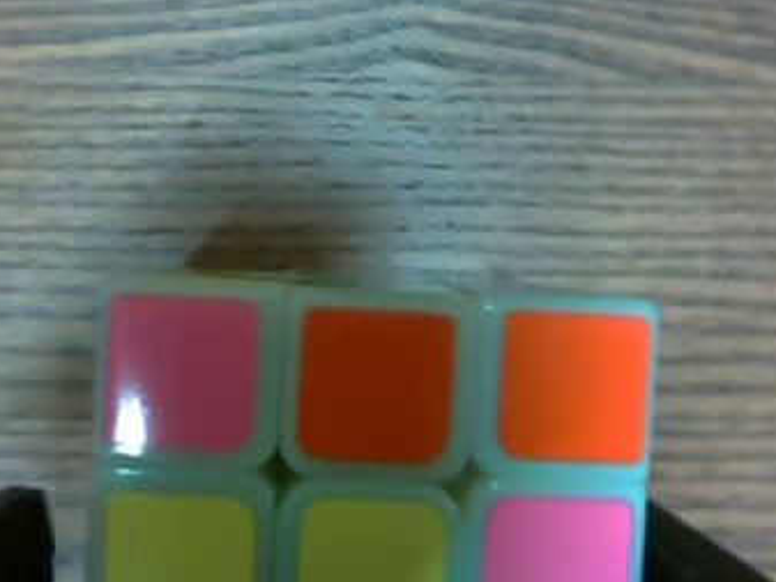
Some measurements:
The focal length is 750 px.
To bring the fingertips to the colour-tiled puzzle cube located at [378, 468], the gripper must move 0.3in right, 0.9in up and 0.6in back.
